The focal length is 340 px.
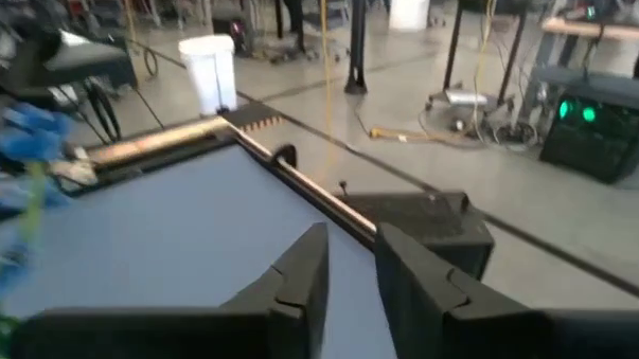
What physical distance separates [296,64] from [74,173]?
4.226 meters

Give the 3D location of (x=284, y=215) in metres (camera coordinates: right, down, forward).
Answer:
(-0.058, 0.060, 0.575)

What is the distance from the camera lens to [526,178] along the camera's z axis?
228.4 cm

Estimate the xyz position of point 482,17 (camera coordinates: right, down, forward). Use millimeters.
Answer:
(1306, -1298, 2735)

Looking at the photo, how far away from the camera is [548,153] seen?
243.5 cm

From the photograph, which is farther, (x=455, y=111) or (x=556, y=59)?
(x=455, y=111)

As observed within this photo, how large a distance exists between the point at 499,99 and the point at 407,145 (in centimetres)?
106.0

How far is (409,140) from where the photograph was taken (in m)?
2.777

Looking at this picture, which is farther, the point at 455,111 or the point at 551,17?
the point at 455,111

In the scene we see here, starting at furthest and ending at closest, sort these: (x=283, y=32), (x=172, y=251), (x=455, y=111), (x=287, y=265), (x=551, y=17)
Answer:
(x=283, y=32) → (x=455, y=111) → (x=551, y=17) → (x=172, y=251) → (x=287, y=265)

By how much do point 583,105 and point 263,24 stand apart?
163.10 inches

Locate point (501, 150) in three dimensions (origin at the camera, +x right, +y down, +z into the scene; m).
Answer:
(1.390, -0.218, 2.614)

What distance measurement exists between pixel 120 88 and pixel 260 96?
1.494 metres

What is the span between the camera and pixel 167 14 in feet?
16.271

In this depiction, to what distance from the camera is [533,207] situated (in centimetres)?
202.0

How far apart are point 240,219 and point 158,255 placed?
0.132 metres

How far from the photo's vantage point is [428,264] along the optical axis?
0.076 metres

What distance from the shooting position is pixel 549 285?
1.538 meters

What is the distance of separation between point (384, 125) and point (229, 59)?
4.966ft

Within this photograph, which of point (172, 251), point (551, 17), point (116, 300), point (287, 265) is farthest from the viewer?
point (551, 17)

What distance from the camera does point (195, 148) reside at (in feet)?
2.456

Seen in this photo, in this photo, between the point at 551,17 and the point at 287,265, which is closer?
the point at 287,265

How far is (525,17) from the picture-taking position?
8.233 ft
